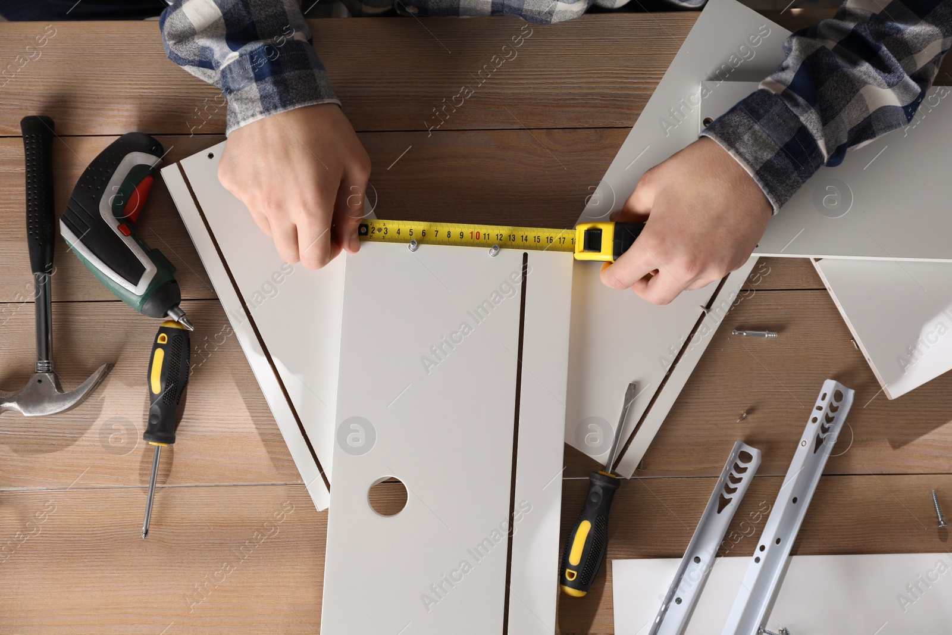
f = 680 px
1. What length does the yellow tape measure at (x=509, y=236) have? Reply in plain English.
Approximately 8.6 inches.
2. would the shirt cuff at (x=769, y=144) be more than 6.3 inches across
No
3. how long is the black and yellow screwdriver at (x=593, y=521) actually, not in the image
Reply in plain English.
Roughly 6.8 inches.
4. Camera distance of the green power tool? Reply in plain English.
The green power tool sits about 21.3 inches away.
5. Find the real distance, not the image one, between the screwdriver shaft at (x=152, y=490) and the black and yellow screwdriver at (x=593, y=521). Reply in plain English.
It's about 13.8 inches.
